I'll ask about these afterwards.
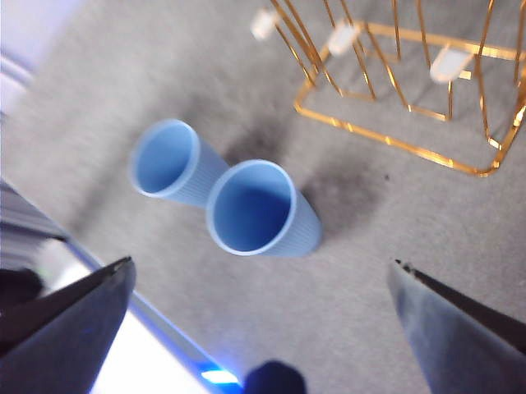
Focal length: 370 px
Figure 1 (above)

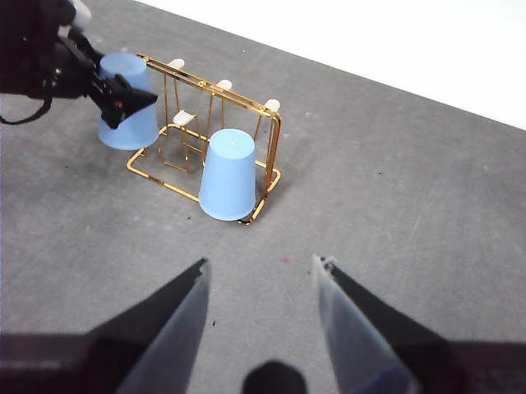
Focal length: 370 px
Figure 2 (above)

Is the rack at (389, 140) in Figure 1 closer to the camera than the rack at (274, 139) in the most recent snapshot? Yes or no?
Yes

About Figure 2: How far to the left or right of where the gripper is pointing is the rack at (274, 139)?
0.8 cm to the right

